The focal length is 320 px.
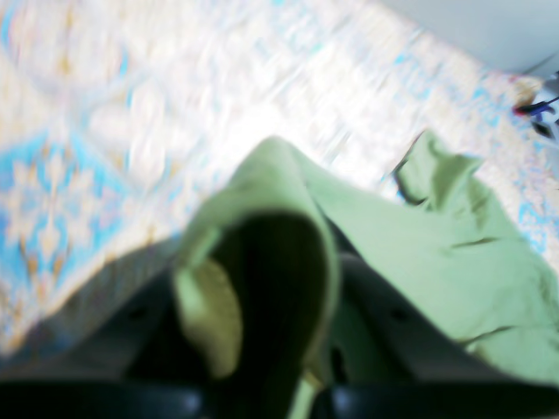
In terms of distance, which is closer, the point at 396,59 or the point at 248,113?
the point at 248,113

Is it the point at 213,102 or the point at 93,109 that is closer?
the point at 93,109

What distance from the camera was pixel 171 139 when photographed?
0.27m

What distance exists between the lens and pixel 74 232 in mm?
211

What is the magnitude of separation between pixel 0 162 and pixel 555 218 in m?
0.87

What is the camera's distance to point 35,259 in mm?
196

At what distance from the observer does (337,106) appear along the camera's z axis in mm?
403

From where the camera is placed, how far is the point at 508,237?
0.48 meters

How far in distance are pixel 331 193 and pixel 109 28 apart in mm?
256

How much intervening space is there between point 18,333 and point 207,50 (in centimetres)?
28.6

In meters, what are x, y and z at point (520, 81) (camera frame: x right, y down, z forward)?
(0.593, -0.316, 0.784)

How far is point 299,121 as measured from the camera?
35.8 cm

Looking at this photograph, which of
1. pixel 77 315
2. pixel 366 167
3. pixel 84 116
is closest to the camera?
pixel 77 315

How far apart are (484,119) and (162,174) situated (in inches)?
25.09

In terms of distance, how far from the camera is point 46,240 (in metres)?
0.20

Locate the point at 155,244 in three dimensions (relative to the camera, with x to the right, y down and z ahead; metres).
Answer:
(-0.093, 0.026, 0.236)

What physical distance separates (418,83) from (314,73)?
23.6cm

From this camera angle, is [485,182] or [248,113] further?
[485,182]

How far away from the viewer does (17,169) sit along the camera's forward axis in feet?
0.68

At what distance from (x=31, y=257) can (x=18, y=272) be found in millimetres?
11

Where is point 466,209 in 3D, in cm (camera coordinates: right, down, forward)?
(26.8, 0.0, 45.6)

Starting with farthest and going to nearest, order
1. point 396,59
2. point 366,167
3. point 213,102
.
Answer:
1. point 396,59
2. point 366,167
3. point 213,102

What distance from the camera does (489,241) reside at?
455 millimetres
